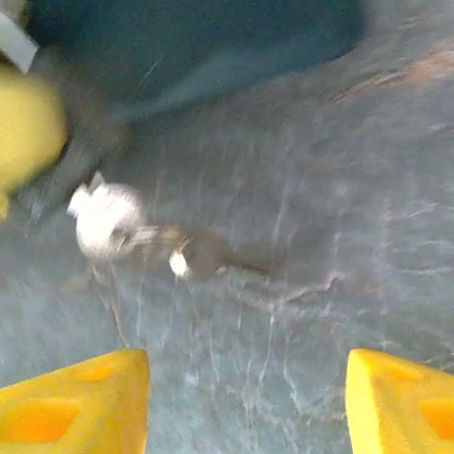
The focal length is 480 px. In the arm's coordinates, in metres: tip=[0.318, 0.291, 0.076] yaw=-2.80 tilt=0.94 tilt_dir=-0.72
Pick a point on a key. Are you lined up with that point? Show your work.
Key: at (202, 257)
Going straight down, the gripper lands at: (353, 367)
Error right in the picture: about -0.054 m
Error up in the picture: about 0.037 m
Picture right, in the arm's axes = (cos(yaw), sin(yaw)) = (cos(-2.80), sin(-2.80)) = (-0.942, -0.335)
Picture up, in the arm's axes = (-sin(yaw), cos(yaw)) = (0.335, -0.942)
Move = error right * picture right + error up * picture up = -0.054 * (-0.942, -0.335) + 0.037 * (0.335, -0.942) = (0.063, -0.017) m
Goal = tip + move = (0.318, 0.291) + (0.063, -0.017) = (0.381, 0.274) m
Distance to move = sqrt(0.063^2 + (-0.017)^2) = 0.065 m
Lined up (within 0.02 m)? 0.065 >= 0.02, so no
